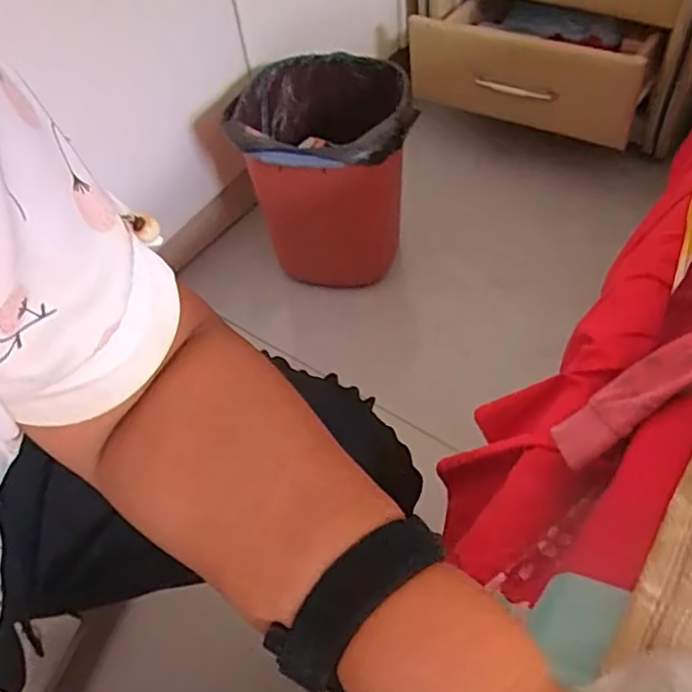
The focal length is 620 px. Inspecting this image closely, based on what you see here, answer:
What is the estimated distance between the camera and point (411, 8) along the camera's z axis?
1092 mm

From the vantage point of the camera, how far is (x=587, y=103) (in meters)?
1.016

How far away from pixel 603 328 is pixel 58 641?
66.2 cm

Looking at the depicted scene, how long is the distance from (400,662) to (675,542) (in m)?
0.139

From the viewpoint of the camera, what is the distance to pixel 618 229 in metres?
1.272

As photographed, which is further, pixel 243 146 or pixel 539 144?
pixel 539 144

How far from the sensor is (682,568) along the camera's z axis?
0.833ft

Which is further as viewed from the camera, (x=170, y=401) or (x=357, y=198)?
(x=357, y=198)

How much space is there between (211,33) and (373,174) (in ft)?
1.026

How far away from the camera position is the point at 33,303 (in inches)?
8.56

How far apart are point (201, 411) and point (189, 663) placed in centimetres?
55.3

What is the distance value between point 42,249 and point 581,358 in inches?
16.24

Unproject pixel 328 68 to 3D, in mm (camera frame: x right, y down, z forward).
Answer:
(-26, -420, 944)

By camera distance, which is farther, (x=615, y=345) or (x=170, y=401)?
(x=615, y=345)

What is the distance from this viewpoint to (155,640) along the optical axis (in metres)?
0.696

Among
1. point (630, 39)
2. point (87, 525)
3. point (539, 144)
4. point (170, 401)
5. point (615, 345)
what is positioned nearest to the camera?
point (170, 401)

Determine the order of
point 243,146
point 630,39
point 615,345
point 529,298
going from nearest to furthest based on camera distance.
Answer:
point 615,345, point 243,146, point 630,39, point 529,298

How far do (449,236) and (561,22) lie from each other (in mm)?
530

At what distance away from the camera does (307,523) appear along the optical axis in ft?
0.729

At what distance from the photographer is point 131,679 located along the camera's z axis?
677mm

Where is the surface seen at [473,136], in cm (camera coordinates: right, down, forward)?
(26.0, -42.7, 127.3)

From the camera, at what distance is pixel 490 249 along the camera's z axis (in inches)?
59.89

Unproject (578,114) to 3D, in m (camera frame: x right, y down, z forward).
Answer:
(0.391, -0.390, 1.048)
